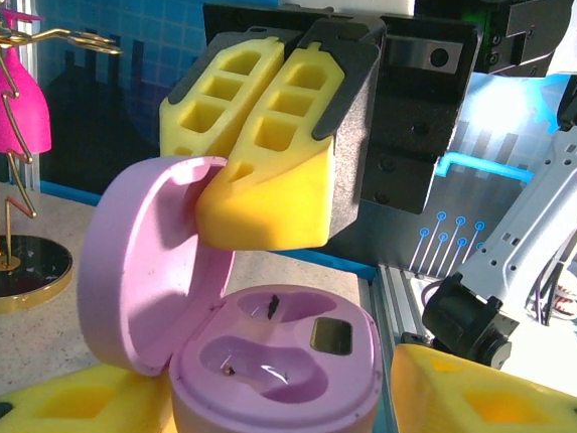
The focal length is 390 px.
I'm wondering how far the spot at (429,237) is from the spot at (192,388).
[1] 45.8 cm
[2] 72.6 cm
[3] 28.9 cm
2
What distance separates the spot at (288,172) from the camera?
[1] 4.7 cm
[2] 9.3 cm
2
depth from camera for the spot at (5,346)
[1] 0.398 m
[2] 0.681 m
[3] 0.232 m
1
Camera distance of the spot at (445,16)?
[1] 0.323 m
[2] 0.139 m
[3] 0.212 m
3
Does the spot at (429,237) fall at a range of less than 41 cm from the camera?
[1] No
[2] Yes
1
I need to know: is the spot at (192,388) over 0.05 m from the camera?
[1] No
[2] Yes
2
